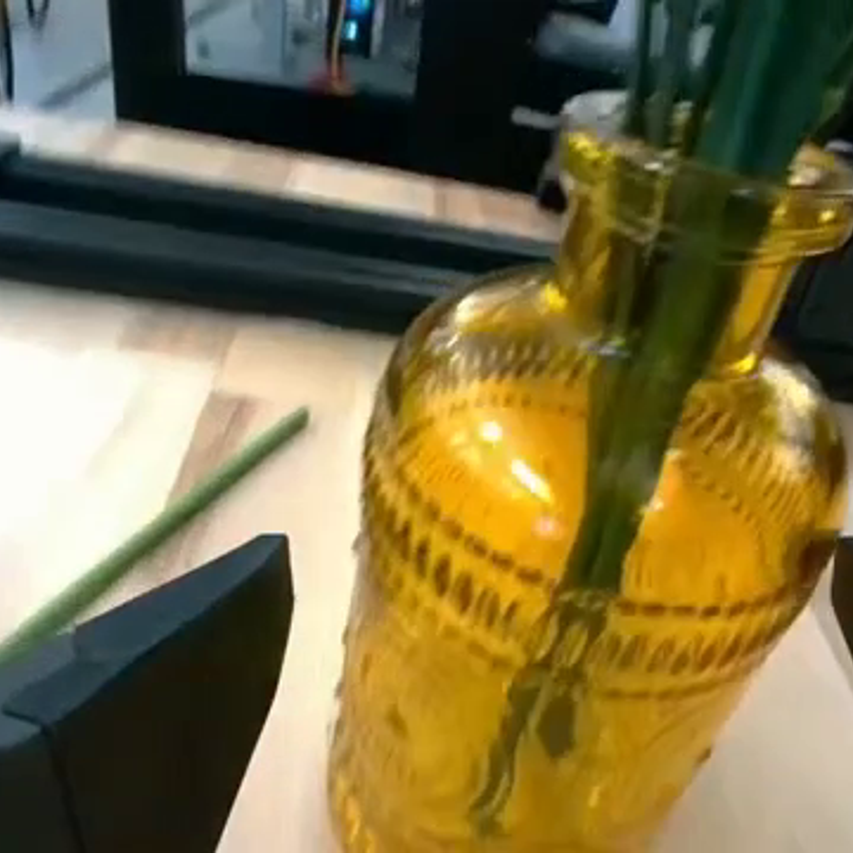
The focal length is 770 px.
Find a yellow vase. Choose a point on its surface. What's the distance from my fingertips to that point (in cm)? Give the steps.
Where the fingertips would meet: at (571, 568), depth ≈ 11.0 cm
Yellow vase: at (475, 475), depth ≈ 8.2 cm
Ahead = object depth − fingertip depth = 8.2 − 11.0 = -2.8 cm
Right of the fingertips ≈ -1.3 cm
Down from the fingertips ≈ -1.5 cm
Total distance = √(ahead² + right² + down²) = √((-2.8)² + (-1.3)² + (-1.5)²) = 3.4 cm
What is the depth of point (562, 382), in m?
0.08
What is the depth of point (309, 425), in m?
0.23
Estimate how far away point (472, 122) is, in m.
0.60
